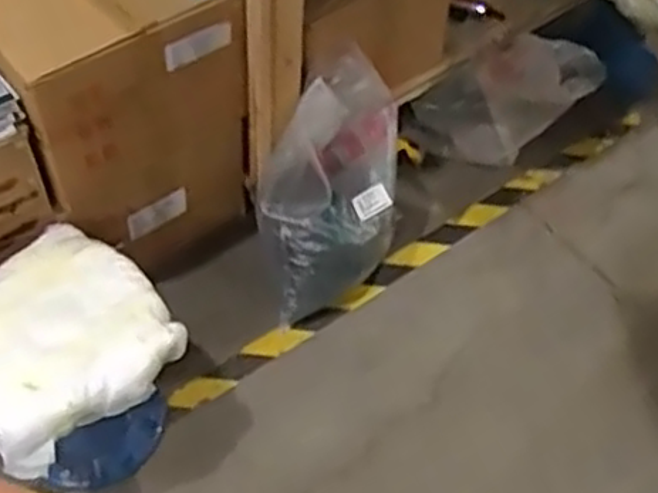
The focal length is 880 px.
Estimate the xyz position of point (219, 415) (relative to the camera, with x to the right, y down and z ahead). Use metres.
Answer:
(-0.179, 0.274, 1.453)

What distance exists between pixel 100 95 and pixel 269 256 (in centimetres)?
42.9

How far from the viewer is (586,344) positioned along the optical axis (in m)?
1.54

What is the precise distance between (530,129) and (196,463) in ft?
3.13

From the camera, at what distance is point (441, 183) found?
5.940 ft

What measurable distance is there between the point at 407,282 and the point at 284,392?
31.3 centimetres

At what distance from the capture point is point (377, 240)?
4.997 feet

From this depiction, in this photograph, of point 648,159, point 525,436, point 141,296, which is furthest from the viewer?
point 648,159

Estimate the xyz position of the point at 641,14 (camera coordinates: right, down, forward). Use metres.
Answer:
(0.644, -0.478, 1.773)

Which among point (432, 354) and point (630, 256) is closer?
point (432, 354)

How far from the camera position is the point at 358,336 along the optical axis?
154.1cm

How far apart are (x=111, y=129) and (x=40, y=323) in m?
0.30

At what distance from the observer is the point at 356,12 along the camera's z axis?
4.782 ft

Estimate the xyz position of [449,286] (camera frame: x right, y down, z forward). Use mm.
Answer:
(221, 71, 1610)

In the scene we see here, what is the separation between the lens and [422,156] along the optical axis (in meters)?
1.77

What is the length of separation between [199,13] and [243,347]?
578 millimetres

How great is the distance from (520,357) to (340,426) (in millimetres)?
335

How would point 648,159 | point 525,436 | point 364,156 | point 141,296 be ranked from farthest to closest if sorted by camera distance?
1. point 648,159
2. point 364,156
3. point 525,436
4. point 141,296

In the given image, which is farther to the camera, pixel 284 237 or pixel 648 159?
pixel 648 159

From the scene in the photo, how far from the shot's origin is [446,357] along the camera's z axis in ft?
4.95

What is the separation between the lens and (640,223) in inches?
68.39

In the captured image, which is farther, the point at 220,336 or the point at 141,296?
the point at 220,336

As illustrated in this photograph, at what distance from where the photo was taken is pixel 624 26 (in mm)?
1980
